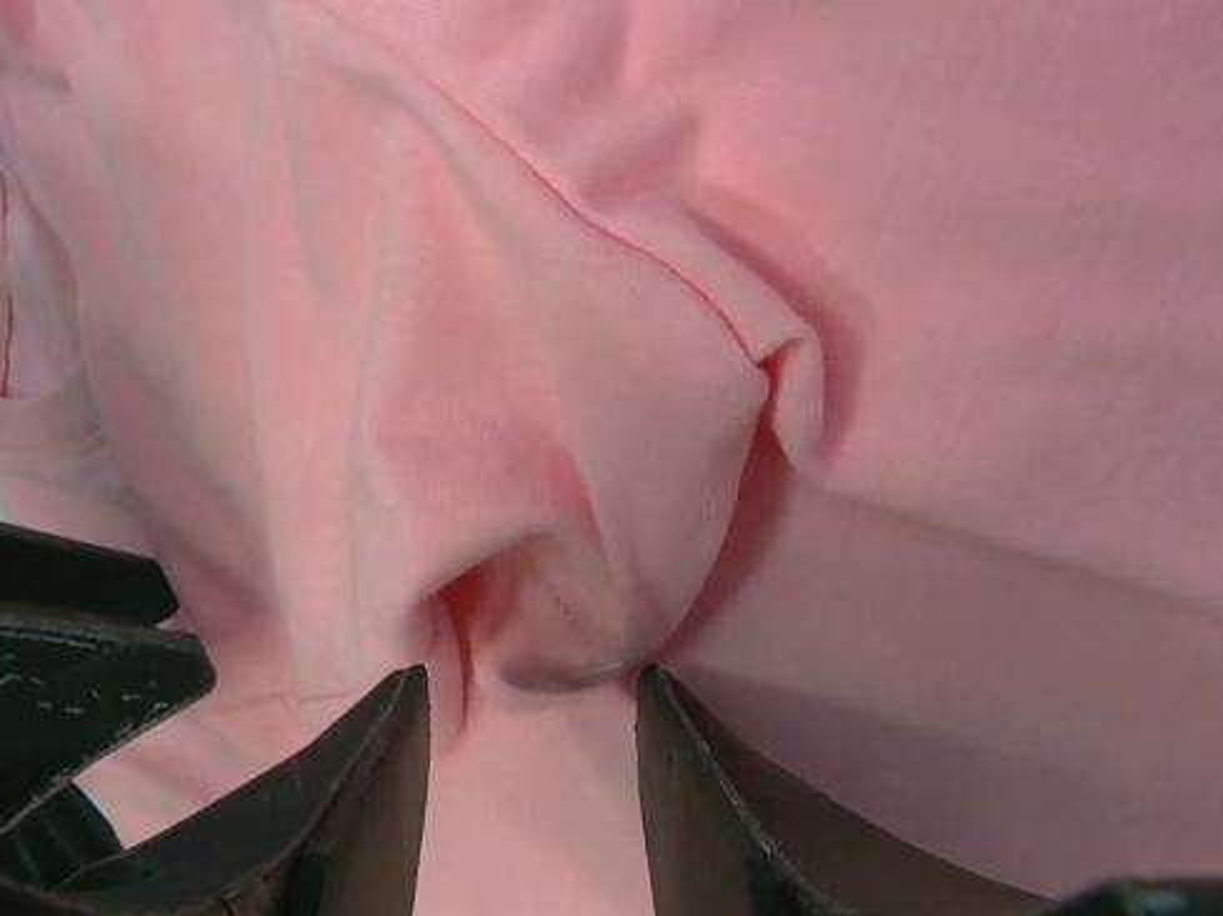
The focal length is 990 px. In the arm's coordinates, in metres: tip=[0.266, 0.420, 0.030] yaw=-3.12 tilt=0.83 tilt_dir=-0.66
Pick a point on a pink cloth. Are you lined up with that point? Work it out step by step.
Pink cloth: pixel (811, 334)
Going straight down, the gripper lands at: (571, 671)
Offset right in the picture: about 0.036 m
Offset up in the picture: about 0.056 m
Picture right, in the arm's axes = (cos(yaw), sin(yaw)) = (cos(-3.12), sin(-3.12)) = (-1.000, -0.022)
Picture up, in the arm's axes = (-sin(yaw), cos(yaw)) = (0.022, -1.000)
Move = offset right * picture right + offset up * picture up = 0.036 * (-1.000, -0.022) + 0.056 * (0.022, -1.000) = (-0.035, -0.057) m
New position = tip + move = (0.266, 0.420) + (-0.035, -0.057) = (0.231, 0.363) m
Length of the move = sqrt((-0.035)^2 + (-0.057)^2) = 0.067 m
Lined up (within 0.02 m)? 0.067 >= 0.02, so no
